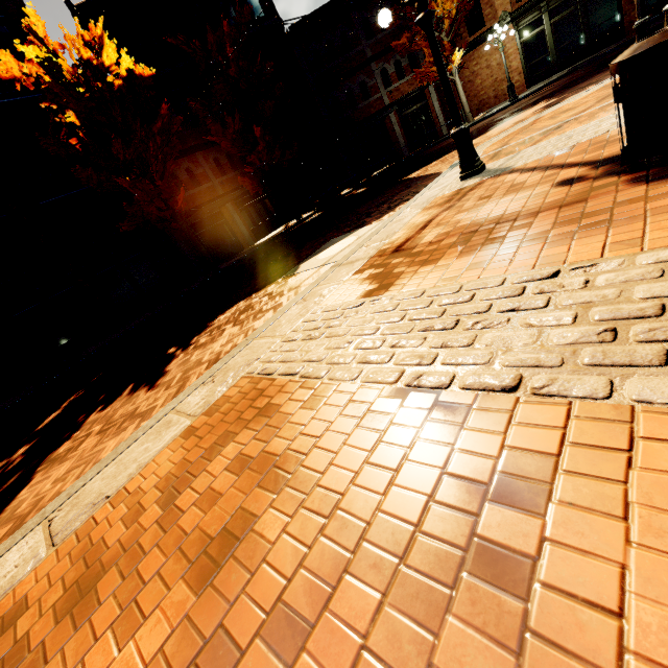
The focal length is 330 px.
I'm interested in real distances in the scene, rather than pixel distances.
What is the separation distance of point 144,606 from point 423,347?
6.65 feet

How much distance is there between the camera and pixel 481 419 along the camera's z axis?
1553 mm

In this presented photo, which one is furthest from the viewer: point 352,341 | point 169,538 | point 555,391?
point 352,341

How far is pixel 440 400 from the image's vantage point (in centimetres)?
178

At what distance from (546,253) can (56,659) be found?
3761 mm

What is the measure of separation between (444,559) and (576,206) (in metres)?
3.26

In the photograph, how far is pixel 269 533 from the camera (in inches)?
61.9

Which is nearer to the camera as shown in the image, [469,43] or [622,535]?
[622,535]

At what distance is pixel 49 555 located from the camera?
2.34 meters

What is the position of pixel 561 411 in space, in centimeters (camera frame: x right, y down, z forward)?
(95, 32, 139)

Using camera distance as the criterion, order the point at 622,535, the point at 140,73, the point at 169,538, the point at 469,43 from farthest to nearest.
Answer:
1. the point at 469,43
2. the point at 140,73
3. the point at 169,538
4. the point at 622,535

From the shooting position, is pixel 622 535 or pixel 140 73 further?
pixel 140 73

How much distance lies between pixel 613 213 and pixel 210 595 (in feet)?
11.8

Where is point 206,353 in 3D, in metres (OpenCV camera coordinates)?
(-2.04, 0.31, 5.32)

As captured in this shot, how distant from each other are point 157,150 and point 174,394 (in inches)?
553

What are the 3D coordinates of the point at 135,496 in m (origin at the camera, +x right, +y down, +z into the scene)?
(-1.46, 1.19, 2.46)

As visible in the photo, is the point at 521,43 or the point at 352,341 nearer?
the point at 352,341

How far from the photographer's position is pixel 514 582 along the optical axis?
39.5 inches

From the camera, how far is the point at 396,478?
1.50 meters

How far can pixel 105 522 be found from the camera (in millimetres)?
2344

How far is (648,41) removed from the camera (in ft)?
8.67

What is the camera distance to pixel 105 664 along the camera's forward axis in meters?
1.42

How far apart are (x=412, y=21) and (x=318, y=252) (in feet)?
63.2
